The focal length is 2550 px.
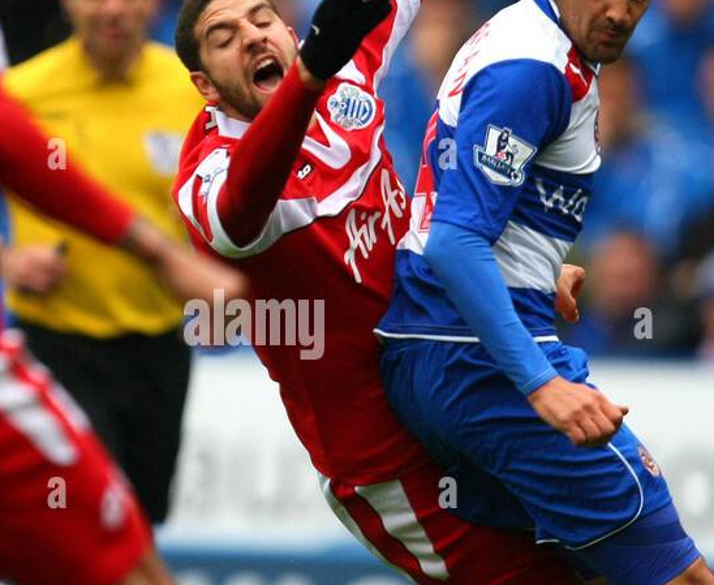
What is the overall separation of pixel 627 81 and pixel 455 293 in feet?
26.7

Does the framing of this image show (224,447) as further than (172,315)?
Yes

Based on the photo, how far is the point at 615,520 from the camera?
5.88 m

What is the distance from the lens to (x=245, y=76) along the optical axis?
245 inches

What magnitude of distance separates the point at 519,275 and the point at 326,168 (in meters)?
0.54

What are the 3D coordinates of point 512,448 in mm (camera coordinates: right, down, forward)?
(365, 367, 5991)

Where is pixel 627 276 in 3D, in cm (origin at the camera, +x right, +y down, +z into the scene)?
(135, -8, 1285)

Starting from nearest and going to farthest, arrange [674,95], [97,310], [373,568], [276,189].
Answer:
[276,189], [97,310], [373,568], [674,95]

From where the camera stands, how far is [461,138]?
5961 mm

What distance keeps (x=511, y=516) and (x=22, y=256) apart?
261cm

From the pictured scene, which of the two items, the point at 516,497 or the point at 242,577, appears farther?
the point at 242,577

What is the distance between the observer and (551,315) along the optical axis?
20.4 ft

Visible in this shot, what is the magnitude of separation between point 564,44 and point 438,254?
0.61 metres

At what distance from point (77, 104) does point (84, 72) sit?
0.14 m

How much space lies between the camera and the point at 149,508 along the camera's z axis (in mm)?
9065

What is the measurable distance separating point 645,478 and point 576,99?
0.91 metres

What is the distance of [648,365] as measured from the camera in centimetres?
1227

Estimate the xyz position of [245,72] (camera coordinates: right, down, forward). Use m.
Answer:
(-0.27, -0.53, 6.21)

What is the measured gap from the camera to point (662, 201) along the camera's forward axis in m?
13.7

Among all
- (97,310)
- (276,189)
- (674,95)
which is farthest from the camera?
(674,95)

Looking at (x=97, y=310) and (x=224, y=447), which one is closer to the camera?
(x=97, y=310)

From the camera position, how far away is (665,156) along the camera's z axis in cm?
1378

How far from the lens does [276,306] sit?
6.17 meters
